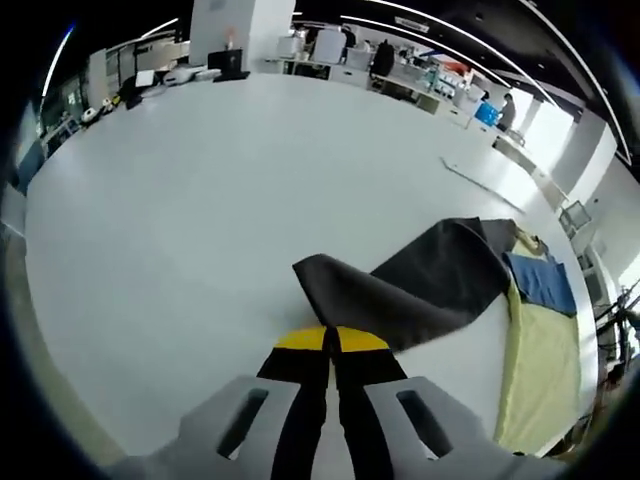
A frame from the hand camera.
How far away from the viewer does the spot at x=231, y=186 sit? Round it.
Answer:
I'd estimate 23 centimeters.
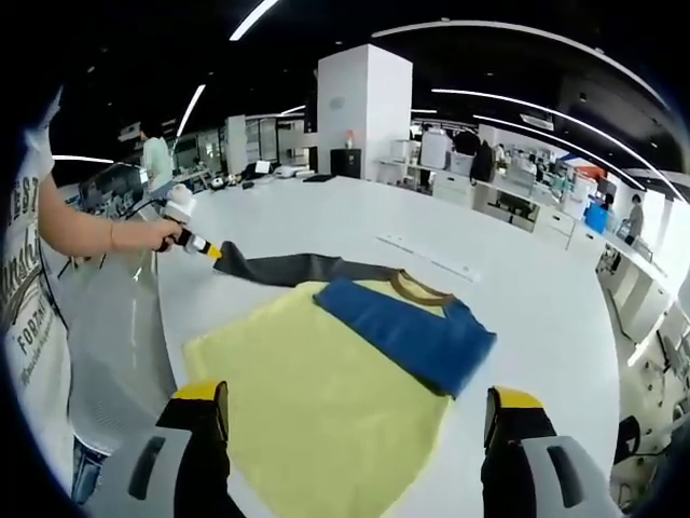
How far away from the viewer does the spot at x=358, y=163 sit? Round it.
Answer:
I'd estimate 264 centimeters.
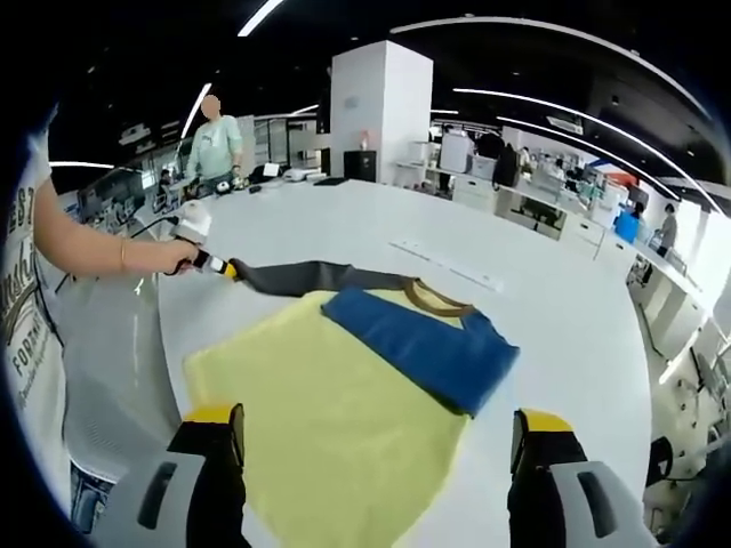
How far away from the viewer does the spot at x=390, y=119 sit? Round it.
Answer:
I'd estimate 232 centimeters.
